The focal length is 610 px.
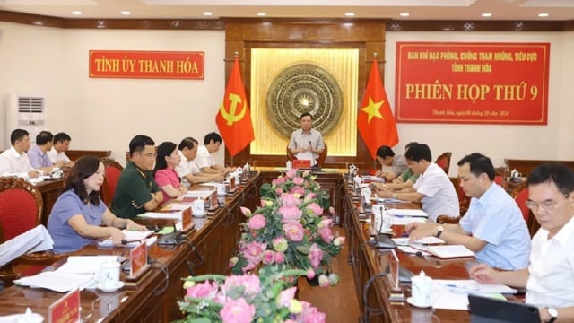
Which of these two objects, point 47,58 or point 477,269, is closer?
point 477,269

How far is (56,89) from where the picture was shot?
7918 mm

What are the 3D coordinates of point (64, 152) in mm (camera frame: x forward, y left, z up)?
(7551, 2769, 106)

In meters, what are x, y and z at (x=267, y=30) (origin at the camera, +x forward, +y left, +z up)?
(7.68, 0.24, 1.66)

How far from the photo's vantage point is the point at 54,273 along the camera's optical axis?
7.01ft

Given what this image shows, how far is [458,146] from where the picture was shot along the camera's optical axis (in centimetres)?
780

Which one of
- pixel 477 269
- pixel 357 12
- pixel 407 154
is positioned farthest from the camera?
pixel 357 12

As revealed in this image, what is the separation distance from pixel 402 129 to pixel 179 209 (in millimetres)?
4664

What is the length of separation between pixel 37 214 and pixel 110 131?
16.3 ft

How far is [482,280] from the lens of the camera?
217 cm

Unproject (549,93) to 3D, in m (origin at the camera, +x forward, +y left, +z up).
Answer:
(7.68, -3.31, 0.86)

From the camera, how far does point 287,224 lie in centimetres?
248

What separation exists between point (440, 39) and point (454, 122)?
106 cm

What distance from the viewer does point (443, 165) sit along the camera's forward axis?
6.91 meters

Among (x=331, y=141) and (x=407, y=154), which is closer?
(x=407, y=154)

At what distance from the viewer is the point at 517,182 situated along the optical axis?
604cm

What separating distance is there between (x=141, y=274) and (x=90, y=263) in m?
0.26

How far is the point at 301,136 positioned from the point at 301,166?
627mm

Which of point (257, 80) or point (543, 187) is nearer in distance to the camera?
point (543, 187)

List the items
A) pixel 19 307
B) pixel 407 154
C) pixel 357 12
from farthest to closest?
pixel 357 12 > pixel 407 154 > pixel 19 307

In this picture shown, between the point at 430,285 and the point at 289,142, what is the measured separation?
20.0 feet

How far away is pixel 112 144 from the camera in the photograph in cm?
802

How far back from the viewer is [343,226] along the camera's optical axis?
6.34m
